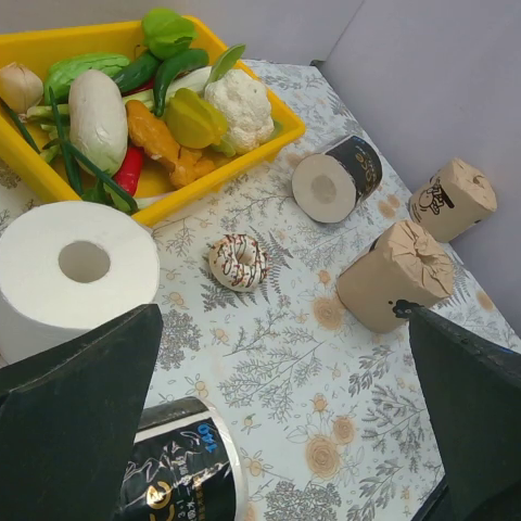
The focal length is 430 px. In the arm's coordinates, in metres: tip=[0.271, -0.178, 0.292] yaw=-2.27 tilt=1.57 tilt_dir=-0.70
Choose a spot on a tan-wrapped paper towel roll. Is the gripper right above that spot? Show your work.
Tan-wrapped paper towel roll: at (406, 270)
Going straight down, the gripper lands at: (145, 445)
Gap right in the picture: about 0.242 m
Gap up in the picture: about 0.220 m
Picture right, in the arm's axes = (cos(yaw), sin(yaw)) = (cos(-2.27), sin(-2.27)) = (-0.644, -0.765)
Picture up, in the arm's axes = (-sin(yaw), cos(yaw)) = (0.765, -0.644)
Move = gap right * picture right + gap up * picture up = 0.242 * (-0.644, -0.765) + 0.220 * (0.765, -0.644) = (0.012, -0.327) m
New position = tip + move = (0.271, -0.178) + (0.012, -0.327) = (0.283, -0.505) m
Distance to move = sqrt(0.012^2 + (-0.327)^2) = 0.327 m
Lined up (within 0.02 m)? 0.327 >= 0.02, so no
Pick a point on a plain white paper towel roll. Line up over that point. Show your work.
Plain white paper towel roll: at (75, 263)
Going straight down, the gripper lands at: (145, 445)
Gap right in the picture: about -0.077 m
Gap up in the picture: about 0.117 m
Picture right, in the arm's axes = (cos(yaw), sin(yaw)) = (cos(-2.27), sin(-2.27)) = (-0.644, -0.765)
Picture up, in the arm's axes = (-sin(yaw), cos(yaw)) = (0.765, -0.644)
Move = gap right * picture right + gap up * picture up = -0.077 * (-0.644, -0.765) + 0.117 * (0.765, -0.644) = (0.139, -0.016) m
New position = tip + move = (0.271, -0.178) + (0.139, -0.016) = (0.410, -0.194) m
Distance to move = sqrt(0.139^2 + (-0.016)^2) = 0.140 m
Already lined up (within 0.02 m)? 0.140 >= 0.02, so no
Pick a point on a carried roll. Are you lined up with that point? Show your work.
Carried roll: at (335, 178)
Going straight down, the gripper lands at: (145, 445)
Gap right in the picture: about 0.173 m
Gap up in the picture: about 0.365 m
Picture right, in the arm's axes = (cos(yaw), sin(yaw)) = (cos(-2.27), sin(-2.27)) = (-0.644, -0.765)
Picture up, in the arm's axes = (-sin(yaw), cos(yaw)) = (0.765, -0.644)
Move = gap right * picture right + gap up * picture up = 0.173 * (-0.644, -0.765) + 0.365 * (0.765, -0.644) = (0.168, -0.367) m
New position = tip + move = (0.271, -0.178) + (0.168, -0.367) = (0.439, -0.545) m
Distance to move = sqrt(0.168^2 + (-0.367)^2) = 0.404 m
Lined up (within 0.02 m)? 0.404 >= 0.02, so no
